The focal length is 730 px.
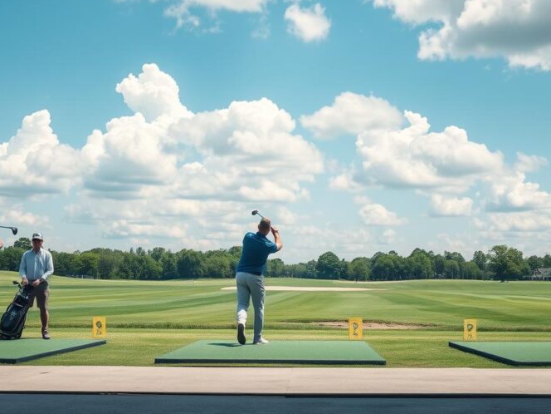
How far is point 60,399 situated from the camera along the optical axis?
855 cm

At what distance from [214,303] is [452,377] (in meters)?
41.2

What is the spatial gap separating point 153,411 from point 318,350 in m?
5.87

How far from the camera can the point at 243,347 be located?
13547mm

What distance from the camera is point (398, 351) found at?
1421 centimetres

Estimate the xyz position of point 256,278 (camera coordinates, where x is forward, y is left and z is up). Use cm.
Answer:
(1416, 36, -140)

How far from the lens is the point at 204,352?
501 inches

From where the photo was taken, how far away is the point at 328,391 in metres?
8.96

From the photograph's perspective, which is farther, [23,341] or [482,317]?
[482,317]

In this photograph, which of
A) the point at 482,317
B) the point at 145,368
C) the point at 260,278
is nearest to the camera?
the point at 145,368

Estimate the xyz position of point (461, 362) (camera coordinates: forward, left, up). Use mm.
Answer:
(12364, -3164, -2645)

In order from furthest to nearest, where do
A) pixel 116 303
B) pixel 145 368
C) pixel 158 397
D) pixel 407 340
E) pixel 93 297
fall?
pixel 93 297 → pixel 116 303 → pixel 407 340 → pixel 145 368 → pixel 158 397

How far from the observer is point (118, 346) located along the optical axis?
49.3 ft

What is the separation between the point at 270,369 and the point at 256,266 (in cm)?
331

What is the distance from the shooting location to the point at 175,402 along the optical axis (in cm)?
838

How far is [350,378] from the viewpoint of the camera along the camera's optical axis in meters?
10.2

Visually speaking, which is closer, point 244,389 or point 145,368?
point 244,389

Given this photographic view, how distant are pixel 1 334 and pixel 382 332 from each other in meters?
10.3

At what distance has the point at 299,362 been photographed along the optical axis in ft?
39.0

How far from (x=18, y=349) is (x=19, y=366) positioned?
199 cm

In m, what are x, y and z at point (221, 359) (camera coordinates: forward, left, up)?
(11.91, 0.89, -2.50)

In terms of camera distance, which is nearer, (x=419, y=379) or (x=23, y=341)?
(x=419, y=379)

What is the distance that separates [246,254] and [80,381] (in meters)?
4.96
